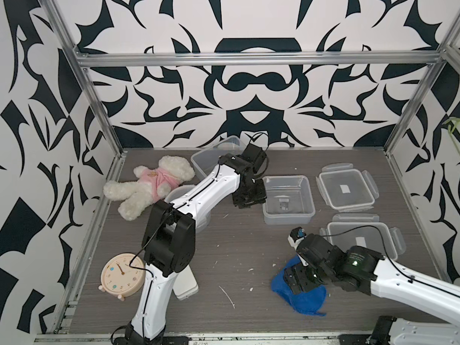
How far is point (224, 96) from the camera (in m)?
1.07
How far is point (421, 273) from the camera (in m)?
0.51
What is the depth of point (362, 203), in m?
1.05
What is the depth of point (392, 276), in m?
0.52
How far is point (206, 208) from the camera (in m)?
0.60
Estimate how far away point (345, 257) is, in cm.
58.4
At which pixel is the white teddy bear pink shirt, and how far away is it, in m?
(151, 185), 0.994 m
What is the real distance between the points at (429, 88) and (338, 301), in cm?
80.2
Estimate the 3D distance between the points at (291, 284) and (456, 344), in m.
0.33
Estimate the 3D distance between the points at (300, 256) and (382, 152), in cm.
83.9
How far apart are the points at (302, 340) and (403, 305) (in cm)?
36.9
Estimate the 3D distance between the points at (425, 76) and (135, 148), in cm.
116.0
